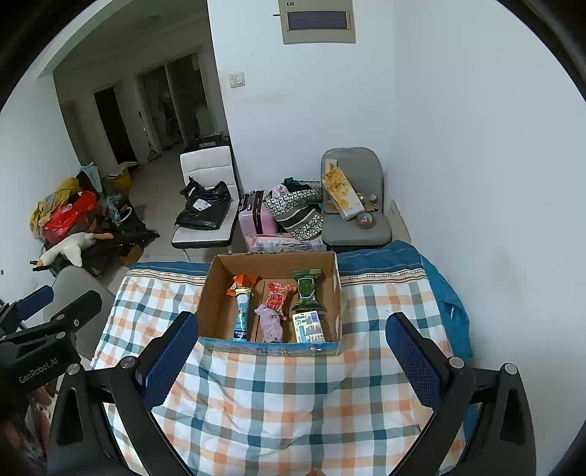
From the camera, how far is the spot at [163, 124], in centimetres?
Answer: approximately 426.1 centimetres
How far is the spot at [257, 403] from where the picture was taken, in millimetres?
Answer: approximately 453 millimetres
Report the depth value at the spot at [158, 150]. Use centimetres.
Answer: approximately 440.8 centimetres
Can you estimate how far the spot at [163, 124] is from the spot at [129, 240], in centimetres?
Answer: approximately 393.6 centimetres
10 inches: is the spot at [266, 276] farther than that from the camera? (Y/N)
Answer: Y
